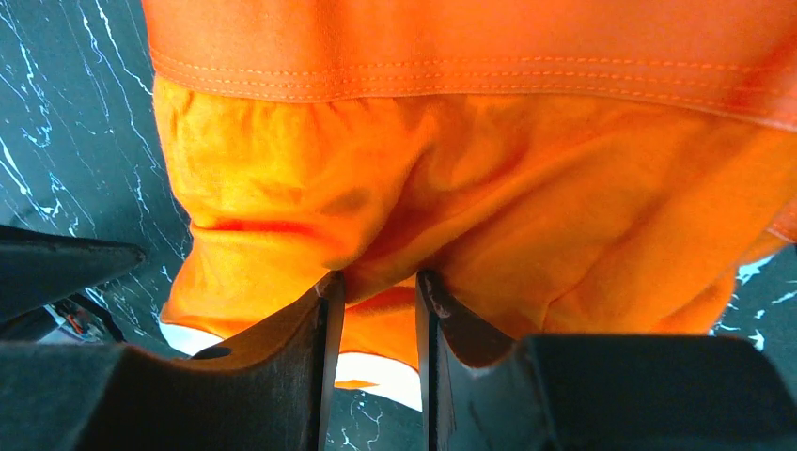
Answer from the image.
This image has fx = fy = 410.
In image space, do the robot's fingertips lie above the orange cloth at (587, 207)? No.
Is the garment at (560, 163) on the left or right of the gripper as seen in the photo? Right, I think.
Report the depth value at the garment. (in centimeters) Depth: 9.7 centimetres.
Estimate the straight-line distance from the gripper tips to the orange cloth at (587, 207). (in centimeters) That's about 7.7 centimetres.
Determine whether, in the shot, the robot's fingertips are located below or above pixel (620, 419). The robot's fingertips appear above pixel (620, 419) in the shot.
